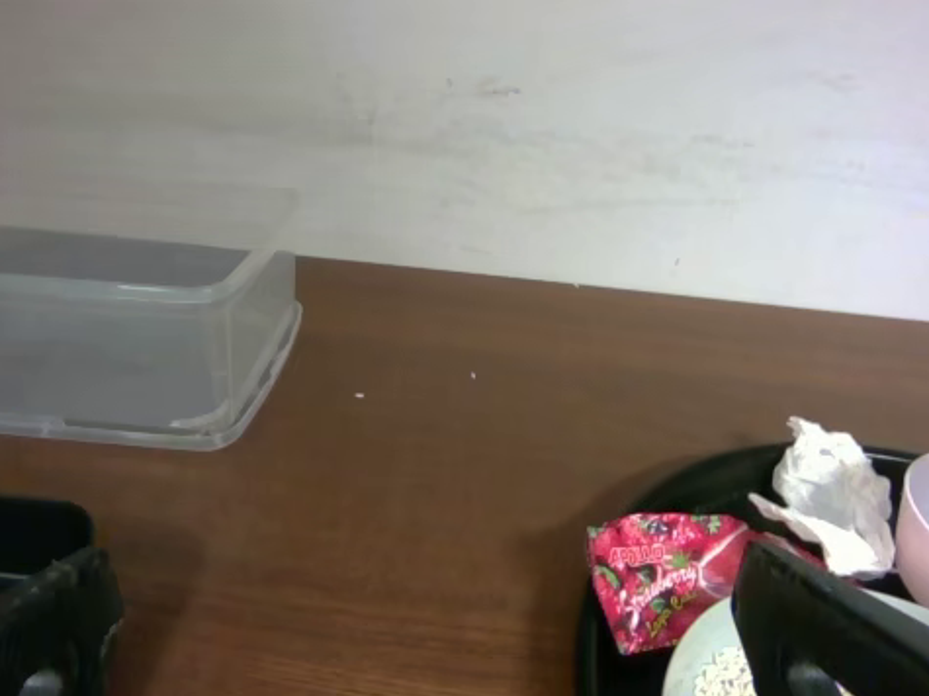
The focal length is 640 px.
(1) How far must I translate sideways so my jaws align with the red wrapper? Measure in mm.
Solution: 112 millimetres right
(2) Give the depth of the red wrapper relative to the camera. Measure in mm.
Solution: 300 millimetres
